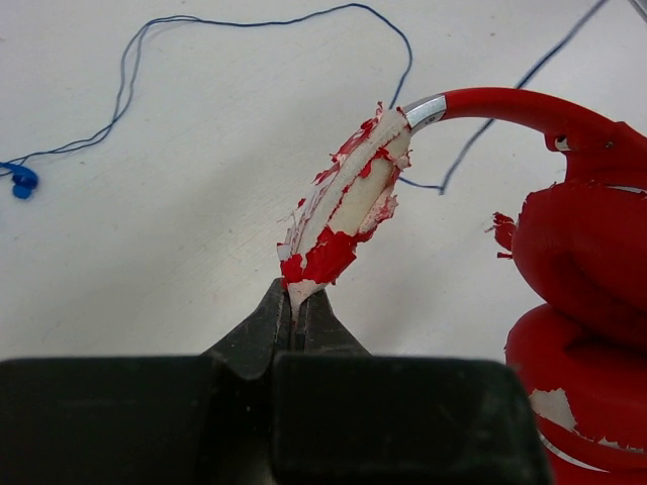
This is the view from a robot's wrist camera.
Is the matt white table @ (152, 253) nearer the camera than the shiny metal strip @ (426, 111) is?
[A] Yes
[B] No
B
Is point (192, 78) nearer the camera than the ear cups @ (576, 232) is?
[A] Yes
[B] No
B
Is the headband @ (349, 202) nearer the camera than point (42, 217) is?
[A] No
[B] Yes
B
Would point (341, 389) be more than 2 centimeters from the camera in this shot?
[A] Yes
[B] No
A
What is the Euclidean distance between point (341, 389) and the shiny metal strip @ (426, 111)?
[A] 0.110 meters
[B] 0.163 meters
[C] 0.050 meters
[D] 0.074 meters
A
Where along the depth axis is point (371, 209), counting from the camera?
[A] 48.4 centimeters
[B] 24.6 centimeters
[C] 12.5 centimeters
C
